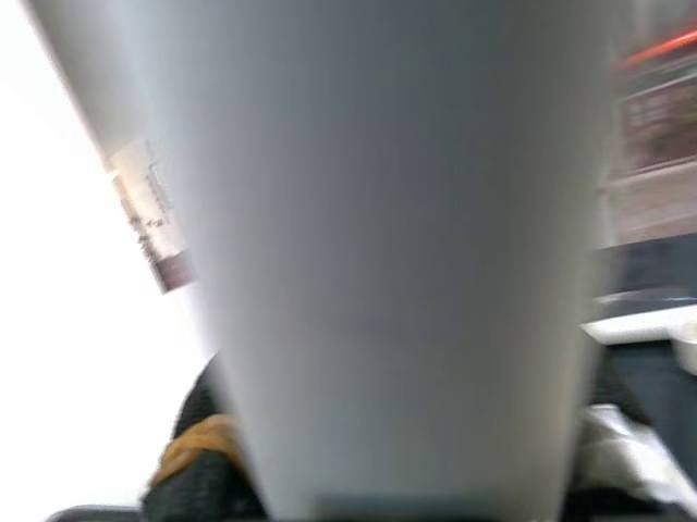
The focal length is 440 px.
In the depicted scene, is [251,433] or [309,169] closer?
[309,169]

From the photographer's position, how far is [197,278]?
0.156 ft

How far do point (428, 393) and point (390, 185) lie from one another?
0.026 metres

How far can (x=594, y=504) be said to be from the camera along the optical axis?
66 mm

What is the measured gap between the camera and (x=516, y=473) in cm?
6.0

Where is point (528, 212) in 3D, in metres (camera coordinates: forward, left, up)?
(0.042, -0.017, 0.004)

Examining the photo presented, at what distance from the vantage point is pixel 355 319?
0.047m

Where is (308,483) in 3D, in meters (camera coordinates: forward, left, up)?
(0.063, 0.006, -0.032)

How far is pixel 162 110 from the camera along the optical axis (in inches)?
1.62

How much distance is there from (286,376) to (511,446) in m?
0.031

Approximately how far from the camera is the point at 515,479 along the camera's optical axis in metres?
0.061

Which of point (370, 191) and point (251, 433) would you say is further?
point (251, 433)

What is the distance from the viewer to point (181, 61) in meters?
0.040

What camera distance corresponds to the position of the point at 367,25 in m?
0.034

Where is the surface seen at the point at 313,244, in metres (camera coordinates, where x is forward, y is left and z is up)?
(0.044, 0.004, 0.001)

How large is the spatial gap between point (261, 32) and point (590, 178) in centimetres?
3.2

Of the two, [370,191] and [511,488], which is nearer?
[370,191]

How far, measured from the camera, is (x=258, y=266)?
1.83 inches

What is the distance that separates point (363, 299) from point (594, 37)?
0.102 ft

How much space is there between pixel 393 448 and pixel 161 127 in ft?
0.150
